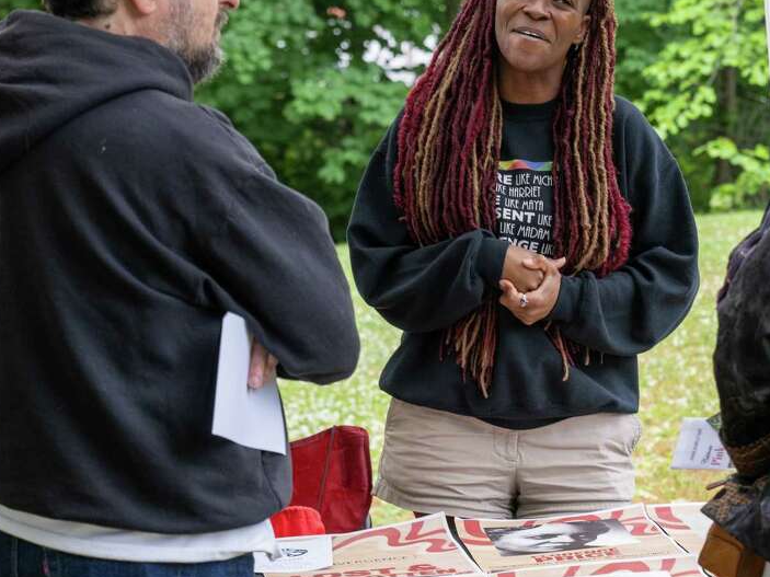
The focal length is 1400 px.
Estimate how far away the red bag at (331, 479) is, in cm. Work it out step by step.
Edge pixels: (335, 425), (335, 534)
Actual span: about 21.1 cm
Apparent span = 534 - 425 = 109 px
Depth = focal length * actual span / apparent span = 1400 * 21.1 / 109 = 271.0 cm
